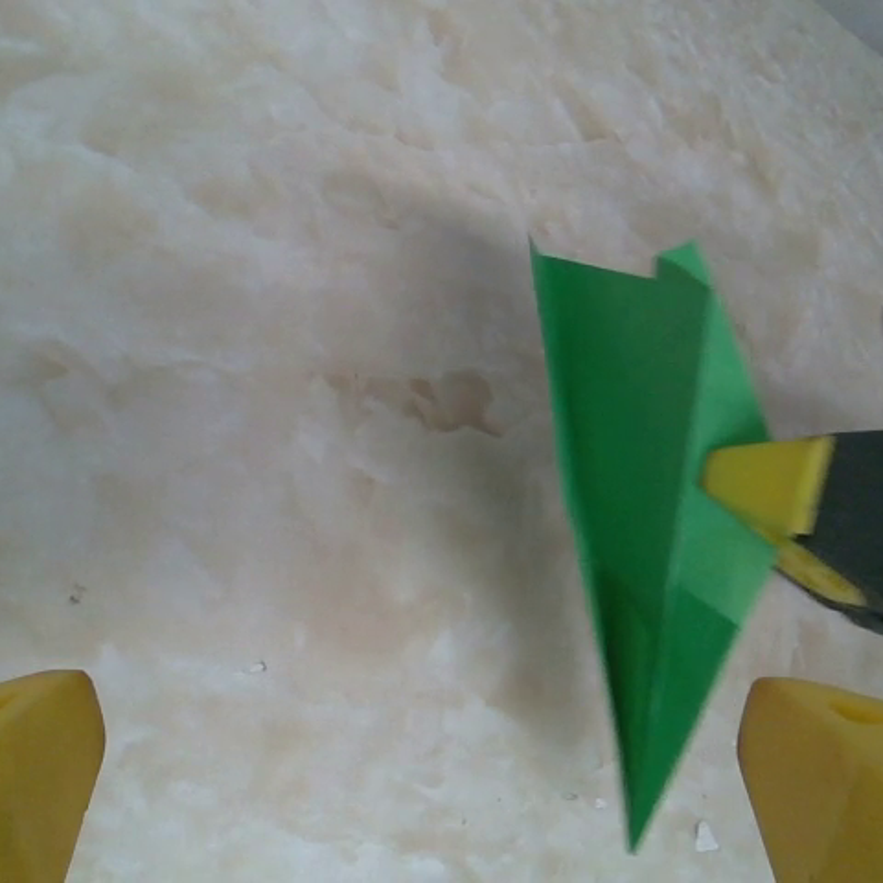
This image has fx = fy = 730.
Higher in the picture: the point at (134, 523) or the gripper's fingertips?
the point at (134, 523)
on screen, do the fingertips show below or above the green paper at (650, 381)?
below
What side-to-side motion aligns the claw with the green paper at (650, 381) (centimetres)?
7 to the right
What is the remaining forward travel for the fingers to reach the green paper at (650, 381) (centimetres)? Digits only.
15
